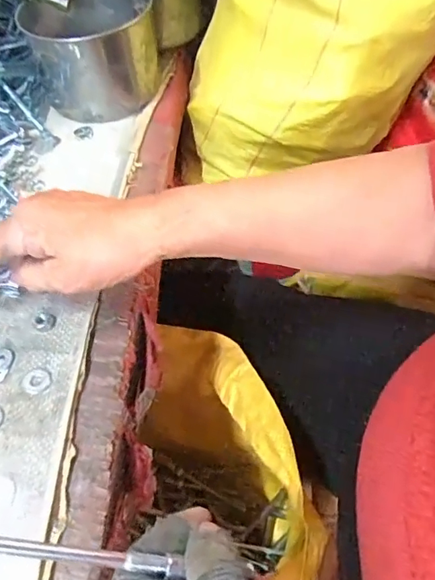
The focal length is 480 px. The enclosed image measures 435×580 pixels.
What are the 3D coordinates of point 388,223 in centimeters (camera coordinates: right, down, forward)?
(11.1, -4.4, 31.9)

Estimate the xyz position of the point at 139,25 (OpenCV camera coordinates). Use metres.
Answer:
(-0.073, -0.248, 0.436)

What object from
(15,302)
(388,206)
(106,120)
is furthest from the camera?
(106,120)

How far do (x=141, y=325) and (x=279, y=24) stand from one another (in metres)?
0.318

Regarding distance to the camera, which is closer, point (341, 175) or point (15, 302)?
point (341, 175)

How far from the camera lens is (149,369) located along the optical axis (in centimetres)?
35.2

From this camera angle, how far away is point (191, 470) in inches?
24.16

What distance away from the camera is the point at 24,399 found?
319mm

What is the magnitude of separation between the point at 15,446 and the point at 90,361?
0.071 m

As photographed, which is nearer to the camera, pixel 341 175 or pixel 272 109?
pixel 341 175

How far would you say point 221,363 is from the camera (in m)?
0.486

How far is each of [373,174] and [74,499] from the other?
0.920 feet

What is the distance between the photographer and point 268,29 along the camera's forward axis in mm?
461

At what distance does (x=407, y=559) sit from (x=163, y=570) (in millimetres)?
120

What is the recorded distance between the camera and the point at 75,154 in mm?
465

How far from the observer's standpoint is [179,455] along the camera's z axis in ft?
2.036

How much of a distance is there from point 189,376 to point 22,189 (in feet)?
0.842

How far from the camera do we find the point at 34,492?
28.6 cm

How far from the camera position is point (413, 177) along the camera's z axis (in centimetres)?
32.3

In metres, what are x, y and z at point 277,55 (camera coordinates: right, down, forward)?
(0.059, -0.234, 0.471)

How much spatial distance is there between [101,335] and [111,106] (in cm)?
26.5

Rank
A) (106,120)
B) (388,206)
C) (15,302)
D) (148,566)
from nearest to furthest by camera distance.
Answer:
(148,566) → (388,206) → (15,302) → (106,120)
